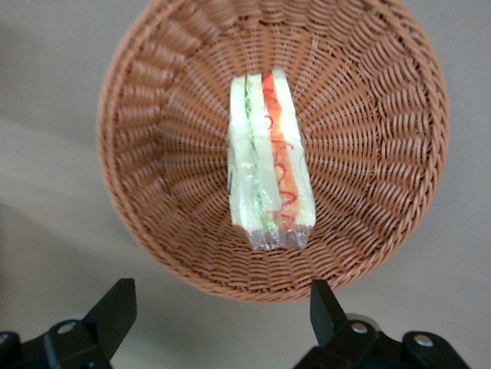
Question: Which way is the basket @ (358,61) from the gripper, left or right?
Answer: right

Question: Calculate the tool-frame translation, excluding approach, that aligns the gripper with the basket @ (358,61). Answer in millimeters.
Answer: right: 112, up: 146

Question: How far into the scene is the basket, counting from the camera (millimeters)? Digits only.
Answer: 264

